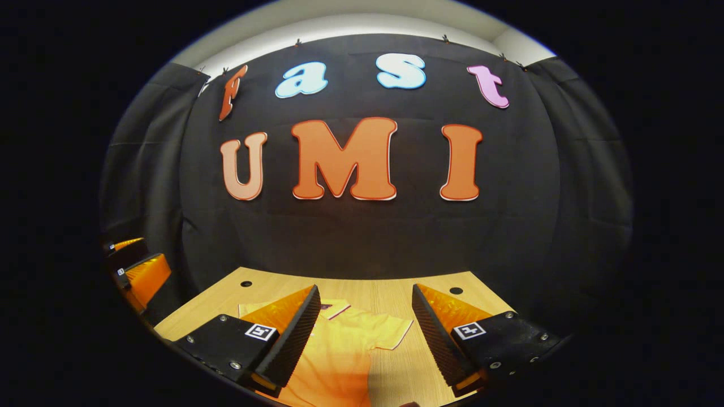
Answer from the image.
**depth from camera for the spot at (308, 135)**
~22.5 inches

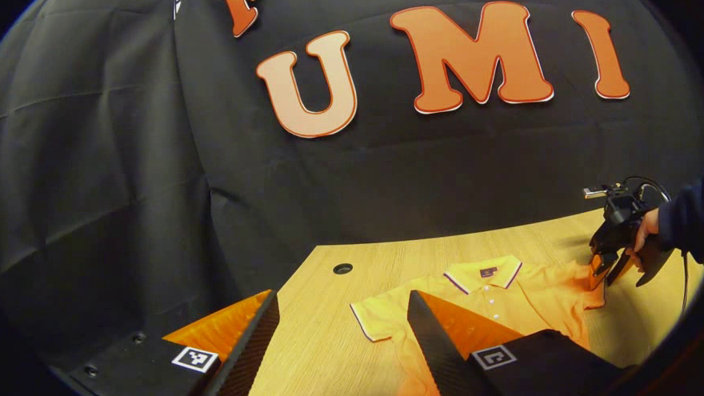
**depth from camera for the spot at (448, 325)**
~4.3 inches

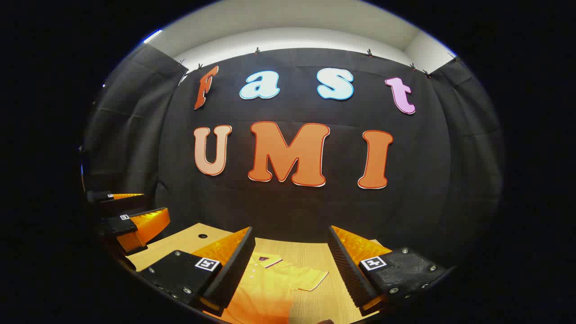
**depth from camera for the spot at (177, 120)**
~24.7 inches

